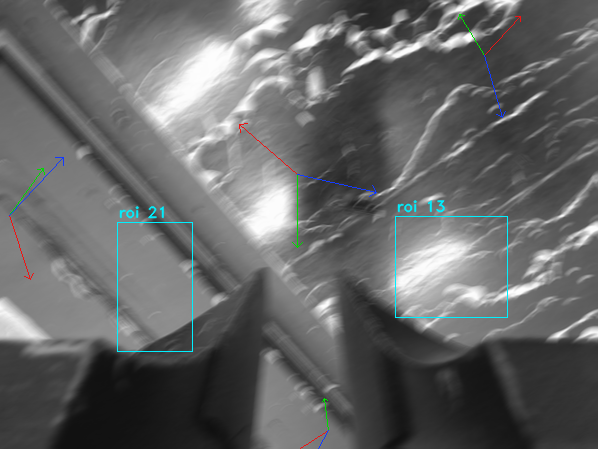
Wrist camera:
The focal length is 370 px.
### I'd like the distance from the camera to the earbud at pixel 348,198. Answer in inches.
7 inches

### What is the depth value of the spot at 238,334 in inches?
3 inches

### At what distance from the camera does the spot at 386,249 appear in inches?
8 inches

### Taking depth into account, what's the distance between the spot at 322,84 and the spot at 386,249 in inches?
4 inches

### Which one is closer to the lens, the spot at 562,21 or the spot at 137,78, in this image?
the spot at 562,21

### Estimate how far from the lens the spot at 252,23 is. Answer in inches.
7 inches

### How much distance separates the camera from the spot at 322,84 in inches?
7 inches

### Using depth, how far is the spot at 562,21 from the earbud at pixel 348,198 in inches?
5 inches

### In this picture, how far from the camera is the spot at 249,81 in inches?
7 inches

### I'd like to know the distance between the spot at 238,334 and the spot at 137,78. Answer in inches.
6 inches

